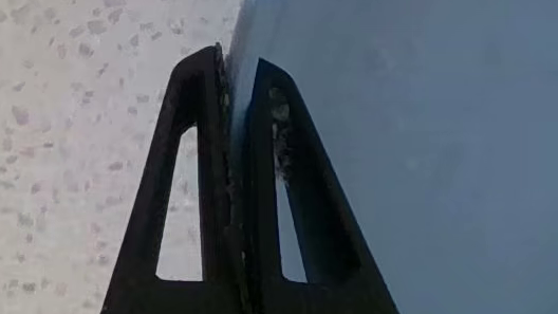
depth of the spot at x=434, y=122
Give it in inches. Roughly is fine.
Approximately 7 inches.
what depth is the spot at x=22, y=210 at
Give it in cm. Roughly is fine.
The spot at x=22, y=210 sits about 17 centimetres away.
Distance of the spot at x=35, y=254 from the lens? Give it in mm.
It's about 181 millimetres away.
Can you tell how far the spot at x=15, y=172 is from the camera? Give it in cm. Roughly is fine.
About 17 centimetres.
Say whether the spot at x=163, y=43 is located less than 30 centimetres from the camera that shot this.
Yes.
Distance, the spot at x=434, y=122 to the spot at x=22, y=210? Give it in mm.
Close to 109 millimetres.
